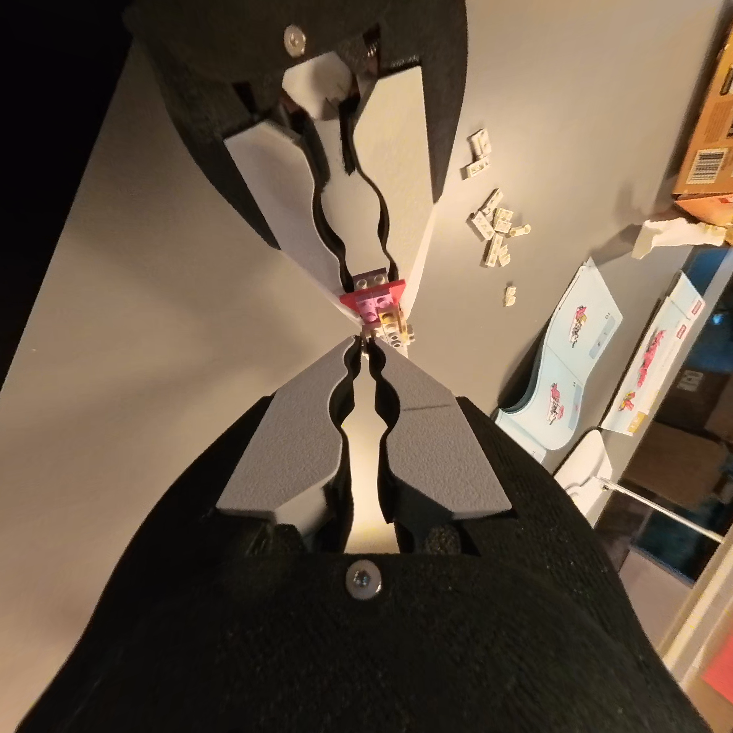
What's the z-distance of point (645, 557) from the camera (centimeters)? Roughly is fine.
~290 cm
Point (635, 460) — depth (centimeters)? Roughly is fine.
~229 cm
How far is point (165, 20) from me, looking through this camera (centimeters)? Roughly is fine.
~8 cm
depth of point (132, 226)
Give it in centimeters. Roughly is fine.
~15 cm
